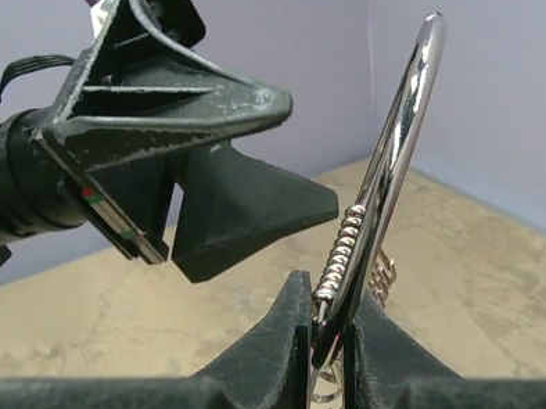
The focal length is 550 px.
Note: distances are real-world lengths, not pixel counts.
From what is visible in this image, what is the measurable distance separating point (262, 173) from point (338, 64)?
26.06 inches

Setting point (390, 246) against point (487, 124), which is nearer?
point (390, 246)

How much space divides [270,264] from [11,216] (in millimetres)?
422

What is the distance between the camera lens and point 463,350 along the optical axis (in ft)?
1.573

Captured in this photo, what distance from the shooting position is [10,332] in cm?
62.5

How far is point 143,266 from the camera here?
70.2 centimetres

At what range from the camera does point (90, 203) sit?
0.726 feet

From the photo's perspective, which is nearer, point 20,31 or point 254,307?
point 254,307

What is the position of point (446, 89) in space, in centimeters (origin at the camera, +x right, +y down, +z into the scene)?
(24.7, -16.3, 75.6)

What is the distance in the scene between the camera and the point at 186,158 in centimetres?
27.9

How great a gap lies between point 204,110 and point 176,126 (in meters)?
0.014

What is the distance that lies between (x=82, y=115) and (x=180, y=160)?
2.92 inches

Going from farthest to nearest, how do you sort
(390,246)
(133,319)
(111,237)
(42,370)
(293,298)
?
1. (390,246)
2. (133,319)
3. (42,370)
4. (111,237)
5. (293,298)

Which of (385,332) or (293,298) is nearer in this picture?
(385,332)

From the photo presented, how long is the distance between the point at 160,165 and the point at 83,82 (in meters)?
0.058

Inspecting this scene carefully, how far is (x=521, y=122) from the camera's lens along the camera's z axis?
2.132 feet

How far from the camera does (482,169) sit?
2.416 ft

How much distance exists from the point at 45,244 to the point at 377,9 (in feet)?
1.940

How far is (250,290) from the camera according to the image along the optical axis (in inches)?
24.45

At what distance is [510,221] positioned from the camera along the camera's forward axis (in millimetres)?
659

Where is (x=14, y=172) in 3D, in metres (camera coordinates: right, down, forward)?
(-0.113, -0.014, 0.251)

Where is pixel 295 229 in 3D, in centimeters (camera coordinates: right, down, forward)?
(1.0, 1.0, 22.5)

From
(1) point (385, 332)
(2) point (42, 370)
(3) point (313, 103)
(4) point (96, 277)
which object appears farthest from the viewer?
(3) point (313, 103)
